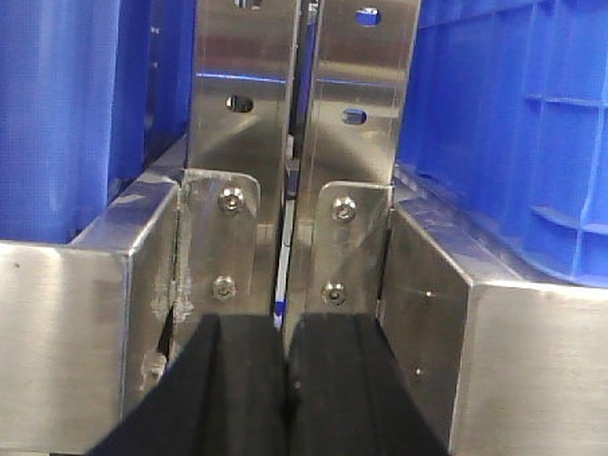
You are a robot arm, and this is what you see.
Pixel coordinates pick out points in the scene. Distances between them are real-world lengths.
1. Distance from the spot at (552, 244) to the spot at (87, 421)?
It comes to 20 cm.
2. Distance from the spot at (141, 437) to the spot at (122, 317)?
It comes to 15 cm.
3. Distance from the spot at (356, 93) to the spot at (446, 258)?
It comes to 10 cm.
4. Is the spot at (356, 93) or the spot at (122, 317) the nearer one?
The closer one is the spot at (122, 317).
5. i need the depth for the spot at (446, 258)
Close to 29 cm.
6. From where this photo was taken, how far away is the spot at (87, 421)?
It's 23 cm away.
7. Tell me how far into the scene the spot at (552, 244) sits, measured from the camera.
Close to 30 cm.
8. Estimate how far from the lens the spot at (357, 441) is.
Its depth is about 8 cm.
